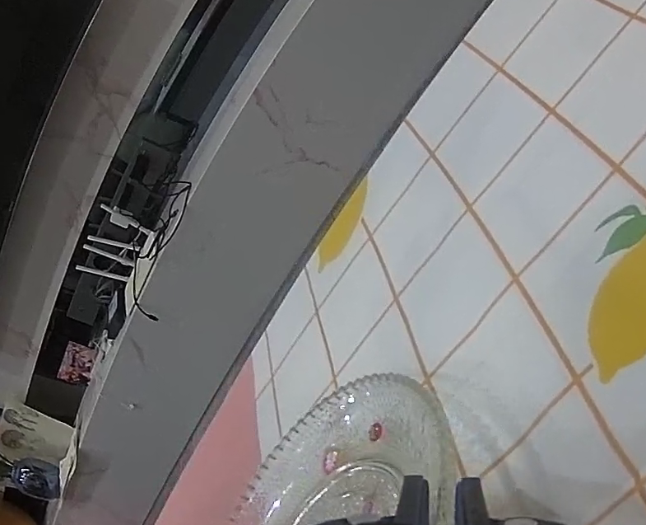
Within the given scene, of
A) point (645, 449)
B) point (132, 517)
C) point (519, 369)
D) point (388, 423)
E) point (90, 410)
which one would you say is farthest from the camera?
point (132, 517)

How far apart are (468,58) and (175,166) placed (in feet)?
4.26

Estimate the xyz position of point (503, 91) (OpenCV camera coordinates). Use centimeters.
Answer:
(7.2, -7.3, 24.2)

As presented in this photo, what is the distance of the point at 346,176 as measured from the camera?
1.34 metres

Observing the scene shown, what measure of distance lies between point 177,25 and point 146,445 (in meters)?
1.11

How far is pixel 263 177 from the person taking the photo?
1.31m

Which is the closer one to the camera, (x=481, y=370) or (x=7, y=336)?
(x=481, y=370)

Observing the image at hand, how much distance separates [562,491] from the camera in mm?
144

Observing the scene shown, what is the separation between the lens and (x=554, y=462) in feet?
0.49

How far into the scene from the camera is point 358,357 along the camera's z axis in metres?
0.26

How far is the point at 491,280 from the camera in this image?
204 millimetres

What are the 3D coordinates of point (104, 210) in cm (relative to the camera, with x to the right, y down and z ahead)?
(-56.7, -14.4, 152.3)

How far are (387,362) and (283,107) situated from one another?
3.490 ft

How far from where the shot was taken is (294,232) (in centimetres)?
138.9

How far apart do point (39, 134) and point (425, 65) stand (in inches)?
34.54

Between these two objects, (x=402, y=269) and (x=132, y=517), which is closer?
(x=402, y=269)

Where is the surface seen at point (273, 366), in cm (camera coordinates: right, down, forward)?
(-2.8, 5.6, 33.5)

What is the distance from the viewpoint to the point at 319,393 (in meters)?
0.28

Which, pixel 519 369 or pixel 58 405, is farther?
pixel 58 405

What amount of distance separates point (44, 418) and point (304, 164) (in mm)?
1204

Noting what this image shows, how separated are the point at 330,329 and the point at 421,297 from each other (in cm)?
6.9

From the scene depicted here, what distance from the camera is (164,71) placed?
4.617 ft

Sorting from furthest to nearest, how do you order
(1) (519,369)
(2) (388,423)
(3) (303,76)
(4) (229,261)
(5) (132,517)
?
(5) (132,517)
(4) (229,261)
(3) (303,76)
(2) (388,423)
(1) (519,369)
